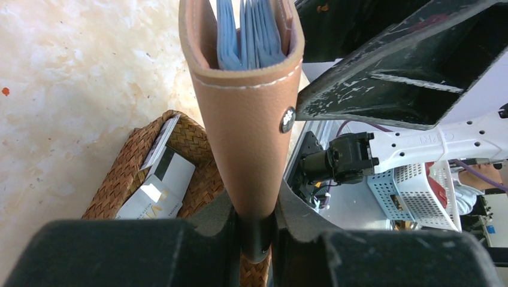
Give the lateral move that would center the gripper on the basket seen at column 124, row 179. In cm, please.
left by 11.4
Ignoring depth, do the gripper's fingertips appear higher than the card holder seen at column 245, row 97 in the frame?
no
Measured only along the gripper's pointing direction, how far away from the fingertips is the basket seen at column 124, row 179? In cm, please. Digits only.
3.5
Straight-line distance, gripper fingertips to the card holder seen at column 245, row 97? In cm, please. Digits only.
10.2
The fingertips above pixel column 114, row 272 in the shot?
yes
